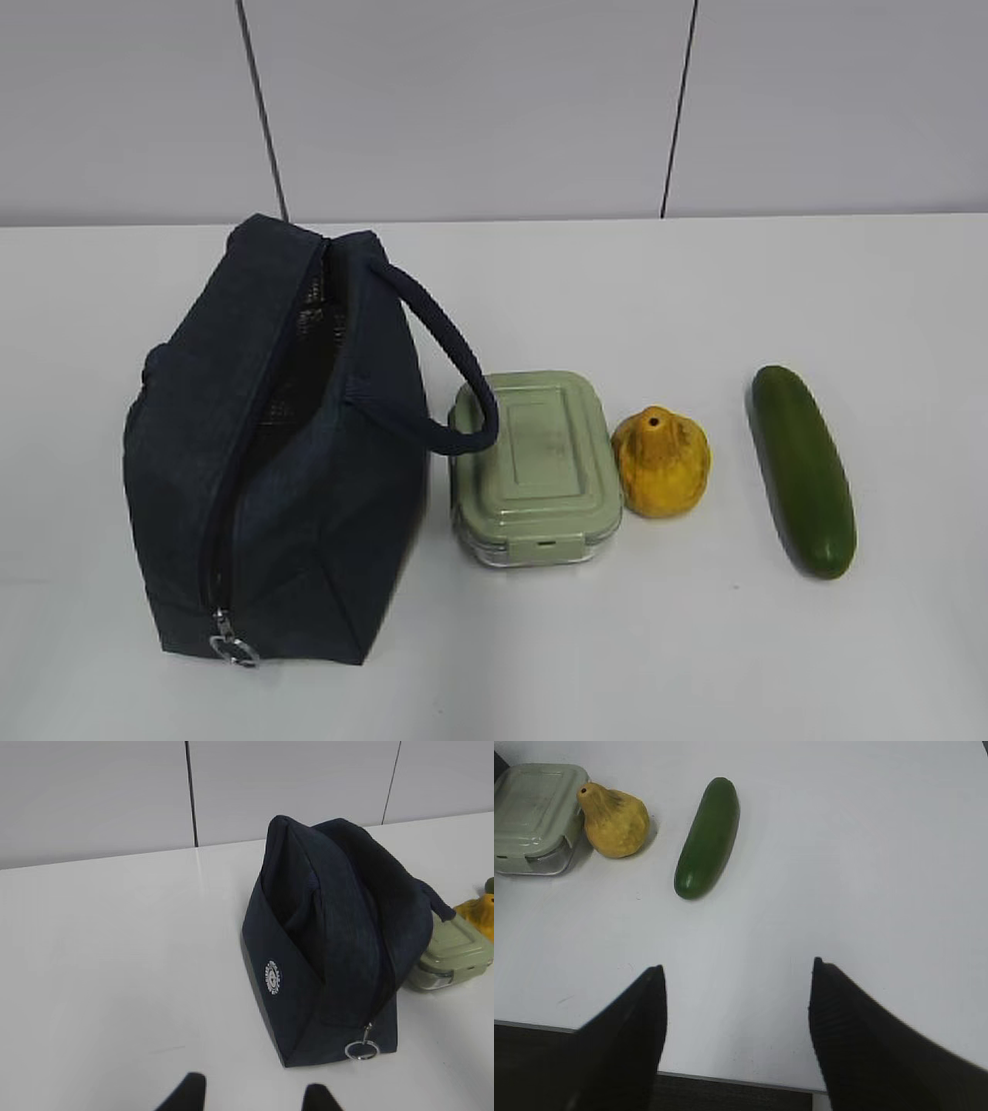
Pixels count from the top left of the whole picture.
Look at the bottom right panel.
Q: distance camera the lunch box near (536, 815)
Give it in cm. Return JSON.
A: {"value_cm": 39.3}
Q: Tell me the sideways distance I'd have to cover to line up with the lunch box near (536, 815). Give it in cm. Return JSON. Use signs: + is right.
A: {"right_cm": -20.2}
